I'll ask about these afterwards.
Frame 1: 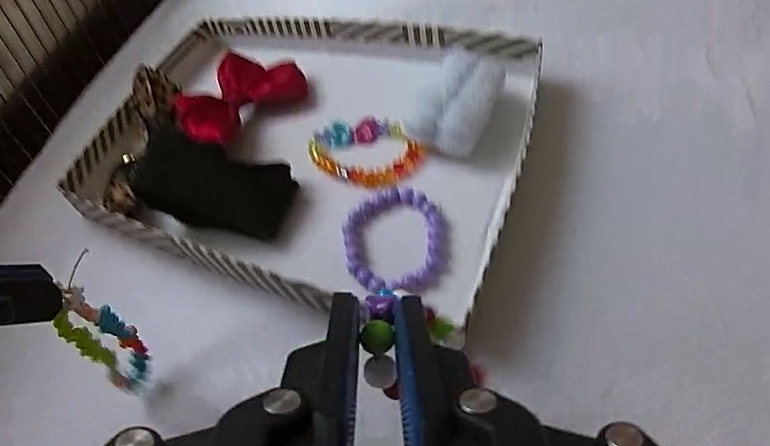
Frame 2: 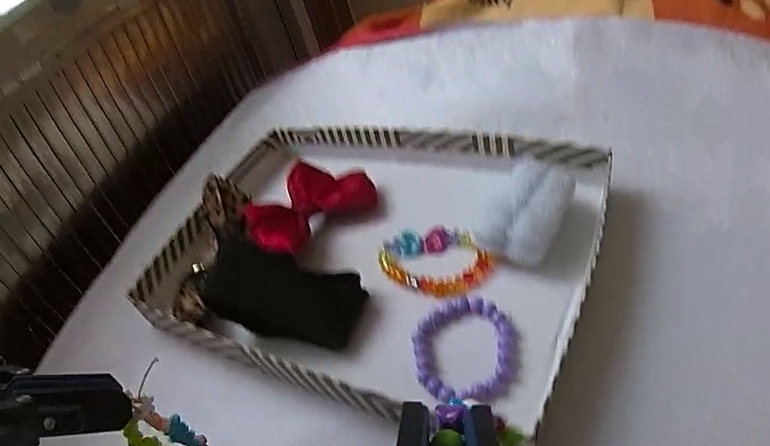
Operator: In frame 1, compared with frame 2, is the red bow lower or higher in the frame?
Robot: higher
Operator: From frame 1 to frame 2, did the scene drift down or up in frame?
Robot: down
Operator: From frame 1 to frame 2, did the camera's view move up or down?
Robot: up
